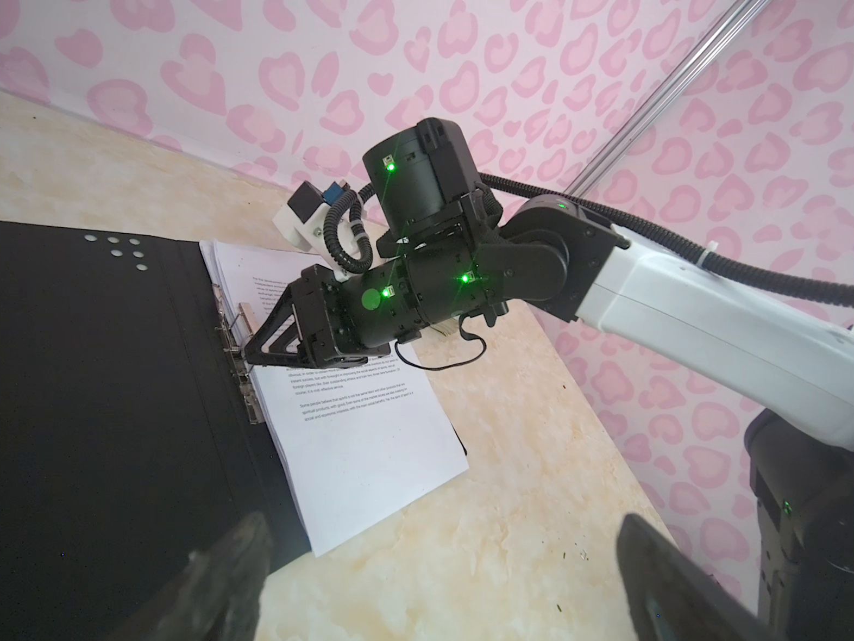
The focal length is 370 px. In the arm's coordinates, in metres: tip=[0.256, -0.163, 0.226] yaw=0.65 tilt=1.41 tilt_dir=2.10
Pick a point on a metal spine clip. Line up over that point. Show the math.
Metal spine clip: pixel (233, 354)
Spot straight below the gripper: below the picture
Gap right in the picture ~ -0.071 m
Gap up in the picture ~ 0.204 m
Picture right, in the arm's axes = (cos(yaw), sin(yaw)) = (cos(0.65), sin(0.65)) = (0.796, 0.605)
Picture up, in the arm's axes = (-sin(yaw), cos(yaw)) = (-0.605, 0.796)
Move = gap right * picture right + gap up * picture up = -0.071 * (0.796, 0.605) + 0.204 * (-0.605, 0.796) = (-0.180, 0.119) m
Target = tip + move = (0.256, -0.163) + (-0.180, 0.119) = (0.076, -0.044) m
Distance to move = sqrt((-0.180)**2 + 0.119**2) = 0.216 m
Lined up already (within 0.02 m)? 0.216 >= 0.02, so no
